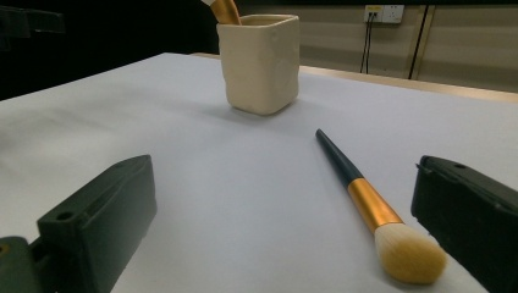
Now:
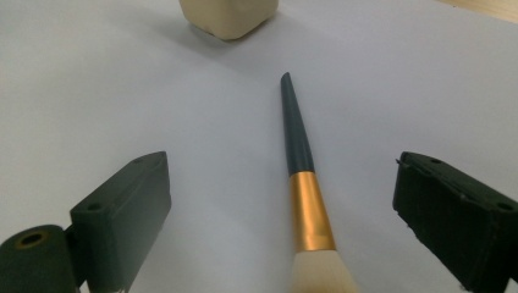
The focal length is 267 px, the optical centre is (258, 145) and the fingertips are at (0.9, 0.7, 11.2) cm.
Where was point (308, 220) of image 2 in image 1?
[374, 207]
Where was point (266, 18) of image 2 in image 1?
[290, 102]
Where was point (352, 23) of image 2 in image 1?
[355, 102]
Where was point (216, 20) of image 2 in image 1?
[259, 98]
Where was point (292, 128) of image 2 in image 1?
[337, 156]
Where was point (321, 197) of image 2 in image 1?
[377, 193]
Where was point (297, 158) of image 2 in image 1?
[349, 171]
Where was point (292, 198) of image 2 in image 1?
[354, 198]
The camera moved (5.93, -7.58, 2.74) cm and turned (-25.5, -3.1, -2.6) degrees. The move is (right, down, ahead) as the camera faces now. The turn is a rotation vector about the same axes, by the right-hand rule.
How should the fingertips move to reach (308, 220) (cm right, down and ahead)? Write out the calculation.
Match in image 1: (374, 207)
Lens distortion: small
With the camera's turn undone = (374, 207) rotated by (25.5, 3.1, 2.6) degrees = (391, 92)
Disparity in y = 92 − 220 = -128 px
Pixels from centre = 92 − 145 = -53 px
Depth = (focal length × move down − pixels from centre × move ahead) ÷ disparity = (267 × (-7.58) − (-53) × 2.74) ÷ (-128) = (-2023.86 − (-145.22)) ÷ (-128) = -1878.64 ÷ (-128) = 14.7 cm
Right of the camera = (x − centre x) × depth ÷ focal length = (308 − 258) × 14.7 ÷ 267 = 2.8 cm
Down from the camera = (y − centre y) × depth ÷ focal length = (220 − 145) × 14.7 ÷ 267 = 4.1 cm
Offset = (right, down, depth) − fingertips = (2.8, 4.1, 14.7) − (0.9, 0.7, 11.2) = (1.9, 3.4, 3.5) cm
Between the fingers? no
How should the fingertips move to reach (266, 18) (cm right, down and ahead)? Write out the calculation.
Match in image 1: (290, 102)
Lens distortion: small
With the camera's turn undone = (290, 102) rotated by (25.5, 3.1, 2.6) degrees = (318, -38)
Disparity in y = -38 − 18 = -56 px
Pixels from centre = -38 − 145 = -183 px
Depth = (focal length × move down − pixels from centre × move ahead) ÷ disparity = (267 × (-7.58) − (-183) × 2.74) ÷ (-56) = (-2023.86 − (-501.42)) ÷ (-56) = -1522.44 ÷ (-56) = 27.2 cm
Right of the camera = (x − centre x) × depth ÷ focal length = (266 − 258) × 27.2 ÷ 267 = 0.8 cm
Down from the camera = (y − centre y) × depth ÷ focal length = (18 − 145) × 27.2 ÷ 267 = -12.9 cm
Offset = (right, down, depth) − fingertips = (0.8, -12.9, 27.2) − (0.9, 0.7, 11.2) = (-0.1, -13.6, 16.0) cm
Between the fingers? no
